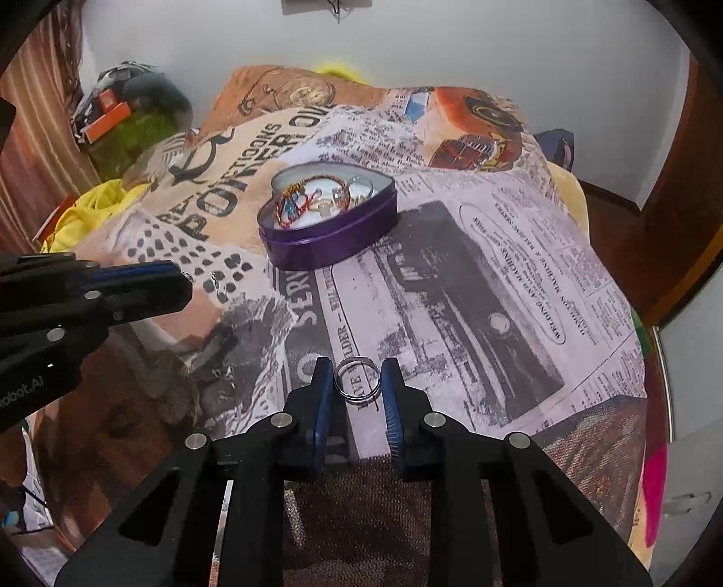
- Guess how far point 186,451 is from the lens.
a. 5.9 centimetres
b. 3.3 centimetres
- a.
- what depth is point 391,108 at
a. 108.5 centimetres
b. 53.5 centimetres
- b.
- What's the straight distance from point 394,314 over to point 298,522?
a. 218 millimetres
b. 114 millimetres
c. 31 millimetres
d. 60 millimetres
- b.
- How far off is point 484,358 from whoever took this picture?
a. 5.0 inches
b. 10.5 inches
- a.
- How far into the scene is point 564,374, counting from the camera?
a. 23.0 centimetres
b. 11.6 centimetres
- b.
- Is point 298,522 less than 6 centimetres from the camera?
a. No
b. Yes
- a.
